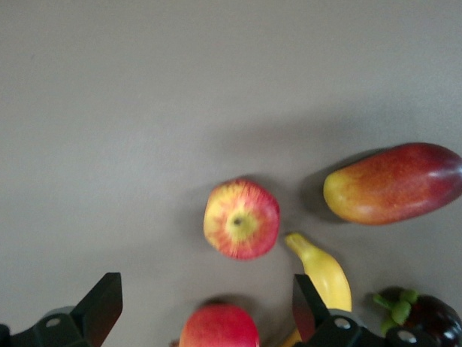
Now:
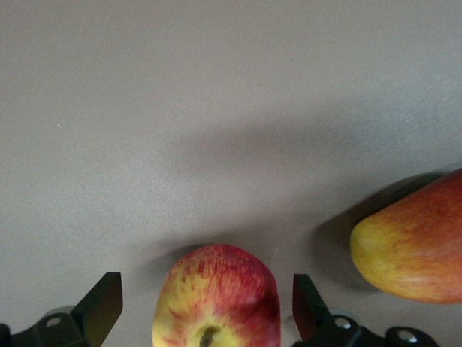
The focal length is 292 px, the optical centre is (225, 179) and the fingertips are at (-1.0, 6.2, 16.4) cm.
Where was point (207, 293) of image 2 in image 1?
[241, 195]
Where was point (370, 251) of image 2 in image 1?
[334, 189]
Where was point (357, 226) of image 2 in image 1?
[329, 176]
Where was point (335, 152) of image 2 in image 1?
[319, 136]
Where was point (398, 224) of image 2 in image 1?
[352, 174]
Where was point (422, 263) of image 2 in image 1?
[362, 196]
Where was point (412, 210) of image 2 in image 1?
[362, 166]
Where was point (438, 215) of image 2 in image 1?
[375, 169]
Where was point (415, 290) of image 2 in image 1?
[356, 213]
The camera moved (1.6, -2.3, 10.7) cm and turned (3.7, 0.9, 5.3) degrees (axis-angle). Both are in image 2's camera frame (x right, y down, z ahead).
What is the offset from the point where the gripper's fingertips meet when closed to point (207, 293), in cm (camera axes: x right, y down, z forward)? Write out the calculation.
Same point in image 1: (241, 195)
Lens distortion: small
Corrected for the turn = (241, 195) rotated by (-3.7, -0.9, -5.3) degrees = (239, 213)
Disparity in y = 213 − 293 = -80 px
Pixels from centre = 213 − 179 = 34 px
Depth = (focal length × move down − pixels from centre × move ahead) / disparity = (292 × (-2.3) − 34 × 10.7) / (-80) = (-671.6 − 363.8) / (-80) = -1035.4 / (-80) = 12.9 cm
Right of the camera = (x − centre x) × depth / focal length = (207 − 225) × 12.9 / 292 = -0.8 cm
Down from the camera = (y − centre y) × depth / focal length = (293 − 179) × 12.9 / 292 = 5.0 cm
Offset = (right, down, depth) − fingertips = (-0.8, 5.0, 12.9) − (-1.0, 6.2, 16.4) = (0.2, -1.2, -3.5) cm
Between the fingers? maybe
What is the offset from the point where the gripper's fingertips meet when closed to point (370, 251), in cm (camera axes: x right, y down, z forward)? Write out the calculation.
Same point in image 1: (334, 189)
Lens distortion: small
Corrected for the turn = (334, 189) rotated by (-3.7, -0.9, -5.3) degrees = (330, 198)
Disparity in y = 198 − 251 = -53 px
Pixels from centre = 198 − 179 = 19 px
Depth = (focal length × move down − pixels from centre × move ahead) / disparity = (292 × (-2.3) − 19 × 10.7) / (-53) = (-671.6 − 203.3) / (-53) = -874.9 / (-53) = 16.5 cm
Right of the camera = (x − centre x) × depth / focal length = (370 − 225) × 16.5 / 292 = 8.2 cm
Down from the camera = (y − centre y) × depth / focal length = (251 − 179) × 16.5 / 292 = 4.1 cm
Offset = (right, down, depth) − fingertips = (8.2, 4.1, 16.5) − (-1.0, 6.2, 16.4) = (9.2, -2.1, 0.1) cm
Between the fingers? no
